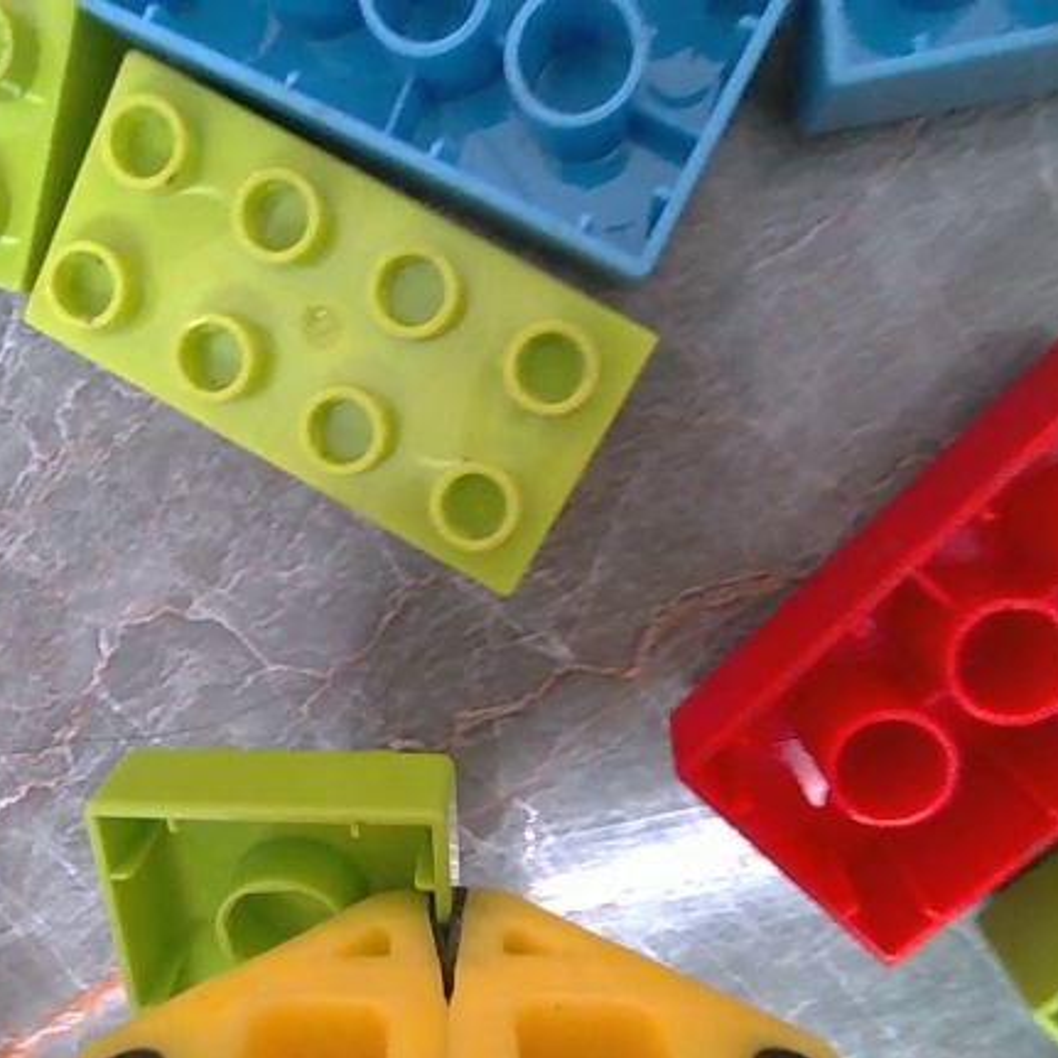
Query: A person faces the camera. To push the blue brick near x=560, y=116 toward the long lime brick near x=244, y=276, which way should they slide it, their right or left?
a. right
b. left
Result: a.
Query: If this photo were flipped vertically, top to bottom, would the long lime brick near x=244, y=276 be on the right or left side of the blue brick near x=560, y=116?
a. left
b. right
Result: a.
